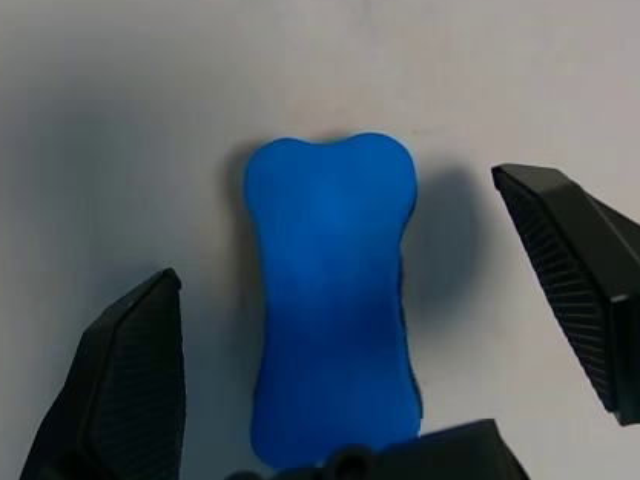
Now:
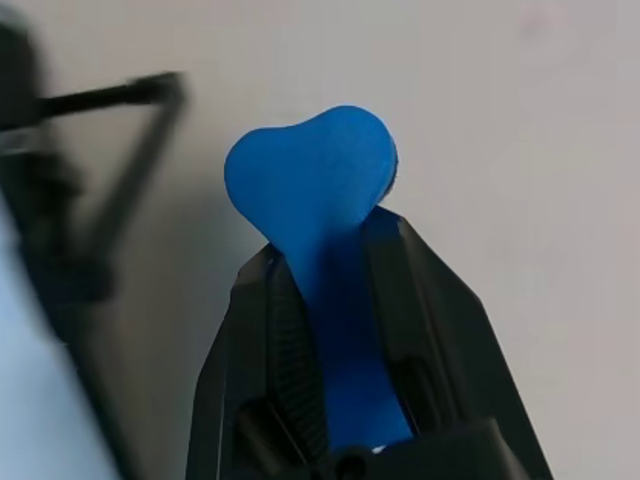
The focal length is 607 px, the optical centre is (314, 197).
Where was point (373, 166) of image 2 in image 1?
moved
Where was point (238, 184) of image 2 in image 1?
moved
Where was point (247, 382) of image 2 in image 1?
on the gripper
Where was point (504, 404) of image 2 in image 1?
on the gripper
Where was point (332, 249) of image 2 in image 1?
moved
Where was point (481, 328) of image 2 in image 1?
on the gripper
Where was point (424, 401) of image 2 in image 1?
on the gripper
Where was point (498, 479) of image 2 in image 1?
on the gripper
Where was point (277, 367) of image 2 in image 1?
on the gripper
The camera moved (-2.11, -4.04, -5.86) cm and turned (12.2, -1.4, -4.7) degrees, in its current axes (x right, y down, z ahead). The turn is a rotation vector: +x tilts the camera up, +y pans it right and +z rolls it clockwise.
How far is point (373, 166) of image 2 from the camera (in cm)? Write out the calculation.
In image 1: it moved, so can't triangulate
Depth by eye ≈ 12.4 cm
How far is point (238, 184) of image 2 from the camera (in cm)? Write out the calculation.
In image 1: it moved, so can't triangulate
Depth by eye ≈ 12.6 cm
